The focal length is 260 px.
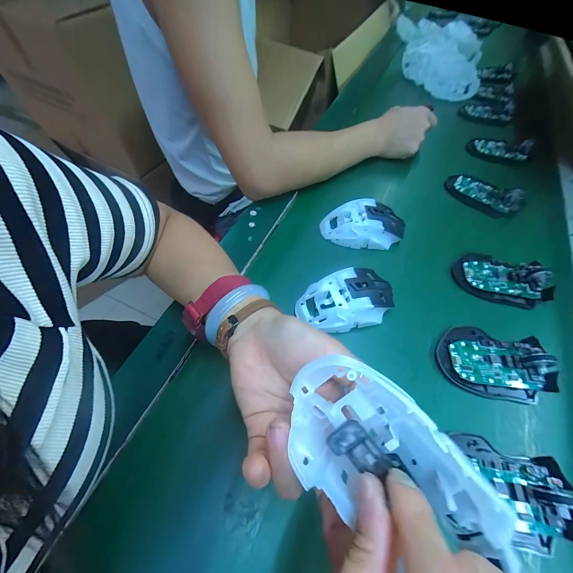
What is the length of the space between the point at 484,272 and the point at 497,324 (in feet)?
0.227

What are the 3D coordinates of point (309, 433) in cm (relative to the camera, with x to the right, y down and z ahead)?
(1.2, 8.0, 13.9)

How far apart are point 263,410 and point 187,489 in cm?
13.5

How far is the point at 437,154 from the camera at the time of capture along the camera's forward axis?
19.48 inches

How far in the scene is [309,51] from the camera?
1.967 feet

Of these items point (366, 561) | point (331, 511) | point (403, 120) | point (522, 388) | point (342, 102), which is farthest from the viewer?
point (342, 102)

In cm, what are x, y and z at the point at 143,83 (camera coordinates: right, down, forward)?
(-22.3, -31.7, 39.9)

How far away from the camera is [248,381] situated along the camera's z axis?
0.178 metres

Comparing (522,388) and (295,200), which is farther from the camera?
(295,200)

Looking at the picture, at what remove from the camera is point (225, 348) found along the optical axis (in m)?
0.205

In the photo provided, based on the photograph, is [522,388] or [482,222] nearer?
[522,388]

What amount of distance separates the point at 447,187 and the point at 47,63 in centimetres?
100.2

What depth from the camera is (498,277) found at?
33.2 centimetres

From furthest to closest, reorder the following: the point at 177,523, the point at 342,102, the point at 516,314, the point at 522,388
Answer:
the point at 342,102 > the point at 516,314 > the point at 522,388 > the point at 177,523

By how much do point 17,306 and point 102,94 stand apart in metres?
0.759

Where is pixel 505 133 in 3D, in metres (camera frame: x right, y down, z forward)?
(0.469, -0.328, 0.547)

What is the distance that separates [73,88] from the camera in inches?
26.80

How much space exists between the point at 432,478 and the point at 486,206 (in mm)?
431

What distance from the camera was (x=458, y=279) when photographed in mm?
334

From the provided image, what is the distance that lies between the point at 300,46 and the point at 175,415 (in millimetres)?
767

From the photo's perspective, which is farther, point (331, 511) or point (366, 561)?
point (331, 511)

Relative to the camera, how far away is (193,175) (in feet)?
1.751

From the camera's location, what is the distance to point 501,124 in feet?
1.782
